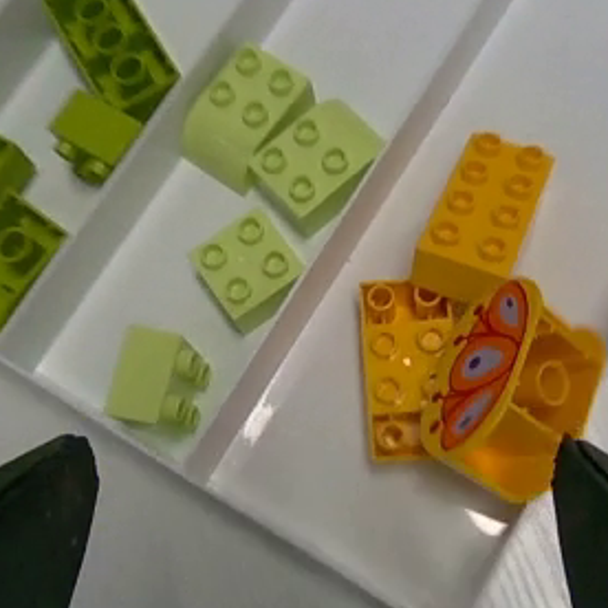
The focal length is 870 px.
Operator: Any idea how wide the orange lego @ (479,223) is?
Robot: 3.1 cm
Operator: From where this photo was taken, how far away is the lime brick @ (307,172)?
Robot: 31.3 cm
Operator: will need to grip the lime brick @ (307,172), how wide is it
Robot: 4.5 cm
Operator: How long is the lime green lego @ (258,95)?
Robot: 4.9 cm
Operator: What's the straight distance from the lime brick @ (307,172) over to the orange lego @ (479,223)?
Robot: 6.8 cm
